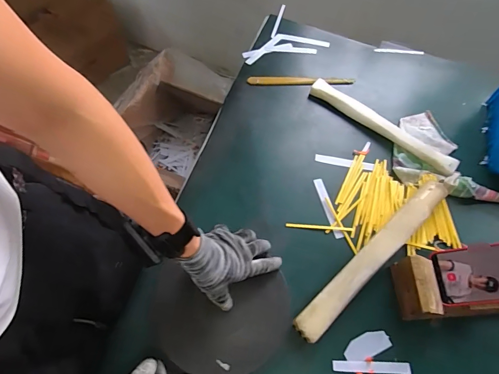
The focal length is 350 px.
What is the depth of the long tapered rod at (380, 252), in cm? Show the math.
Edge pixels: (445, 182), (302, 336)
True size ≈ 32.3 cm
Size in the image = sqrt((445 - 302)^2 + (336 - 182)^2) = 210 px
Distance from the camera = focal length * true size / size in the image = 350 * 32.3 / 210 = 53.8 cm
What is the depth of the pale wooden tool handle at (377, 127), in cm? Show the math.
Edge pixels: (312, 85), (455, 170)
True size ≈ 31.3 cm
Size in the image = sqrt((455 - 312)^2 + (170 - 85)^2) = 166 px
Distance from the camera = focal length * true size / size in the image = 350 * 31.3 / 166 = 66.0 cm
